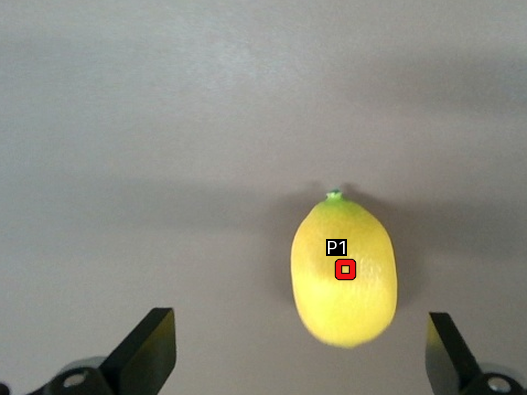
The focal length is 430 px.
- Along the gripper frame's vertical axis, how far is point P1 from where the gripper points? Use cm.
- Up by 0.4 centimeters
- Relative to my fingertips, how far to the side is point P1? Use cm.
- Right by 1.9 centimeters
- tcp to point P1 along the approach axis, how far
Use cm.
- Approx. 6.6 centimeters
